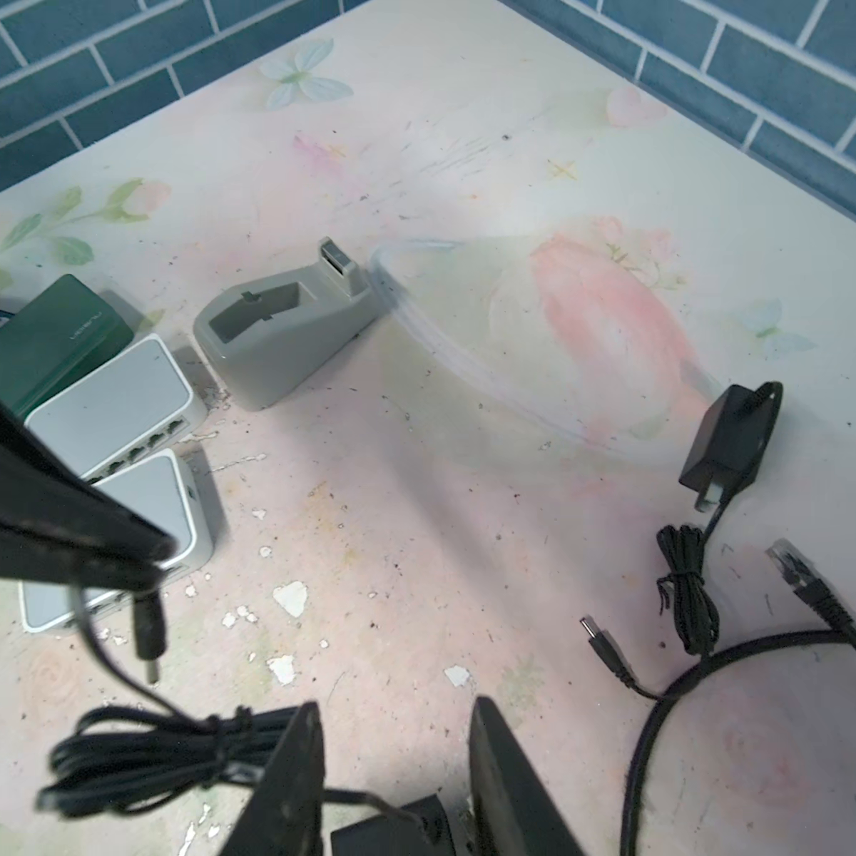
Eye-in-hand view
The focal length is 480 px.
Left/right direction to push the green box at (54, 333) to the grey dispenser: right.
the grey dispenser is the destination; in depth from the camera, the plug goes farther
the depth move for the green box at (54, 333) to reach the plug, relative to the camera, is closer
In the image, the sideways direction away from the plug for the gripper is right.
